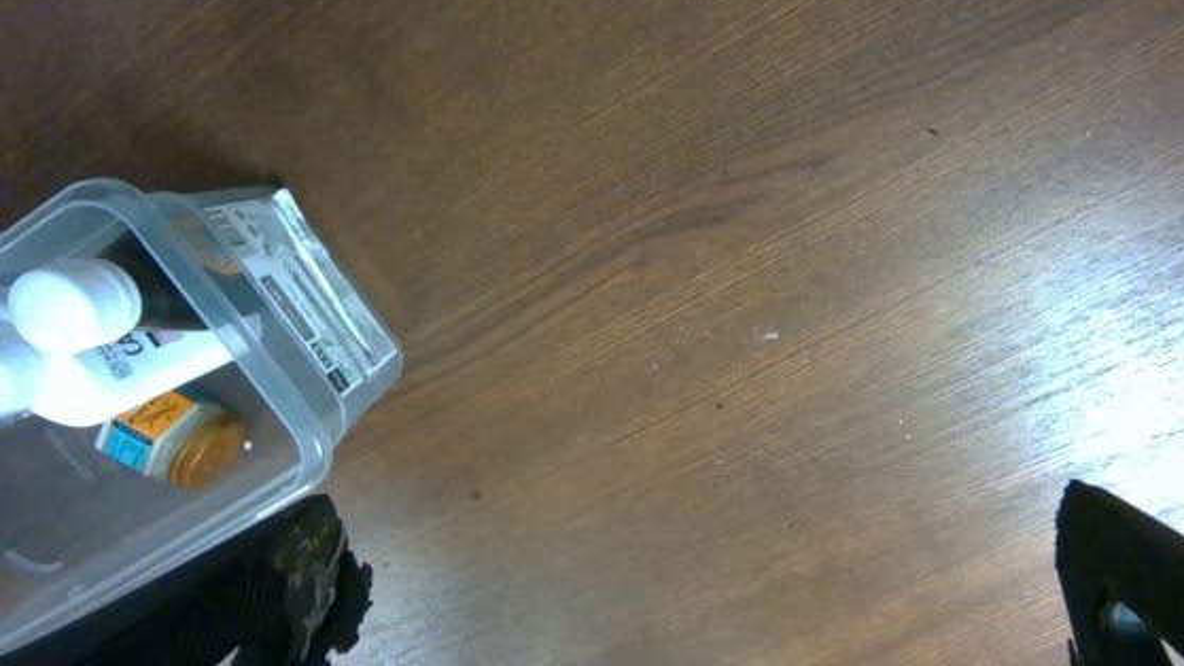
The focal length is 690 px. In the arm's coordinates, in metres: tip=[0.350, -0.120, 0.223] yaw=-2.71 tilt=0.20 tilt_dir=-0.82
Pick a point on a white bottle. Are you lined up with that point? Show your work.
White bottle: at (77, 389)
Where the gripper would land: (707, 237)
Error right in the image ≈ -0.227 m
Error up in the image ≈ -0.042 m
Image right, in the arm's axes = (cos(yaw), sin(yaw)) = (cos(-2.71), sin(-2.71)) = (-0.908, -0.418)
Image up, in the arm's axes = (-sin(yaw), cos(yaw)) = (0.418, -0.908)
Move = error right × image right + error up × image up = -0.227 × (-0.908, -0.418) + (-0.042) × (0.418, -0.908) = (0.189, 0.133) m
Goal = tip + move = (0.350, -0.120) + (0.189, 0.133) = (0.539, 0.013) m
Length of the move = √(0.189² + 0.133²) = 0.231 m
Lined up (within 0.02 m)? 0.231 ≥ 0.02, so no
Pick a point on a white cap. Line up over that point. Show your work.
White cap: at (77, 295)
Where the gripper would land: (707, 237)
Error right in the image ≈ -0.203 m
Error up in the image ≈ -0.001 m
Image right, in the arm's axes = (cos(yaw), sin(yaw)) = (cos(-2.71), sin(-2.71)) = (-0.908, -0.418)
Image up, in the arm's axes = (-sin(yaw), cos(yaw)) = (0.418, -0.908)
Move = error right × image right + error up × image up = -0.203 × (-0.908, -0.418) + (-0.001) × (0.418, -0.908) = (0.184, 0.086) m
Goal = tip + move = (0.350, -0.120) + (0.184, 0.086) = (0.534, -0.034) m
Length of the move = √(0.184² + 0.086²) = 0.203 m
Lined up before the move (within 0.02 m)? 0.203 ≥ 0.02, so no
